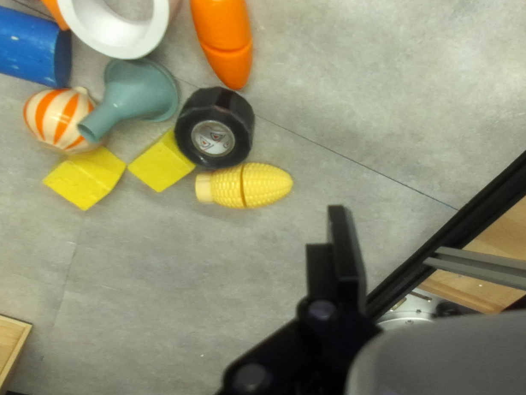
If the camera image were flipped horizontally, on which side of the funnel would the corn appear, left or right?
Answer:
Left.
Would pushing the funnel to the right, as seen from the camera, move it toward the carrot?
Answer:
Yes.
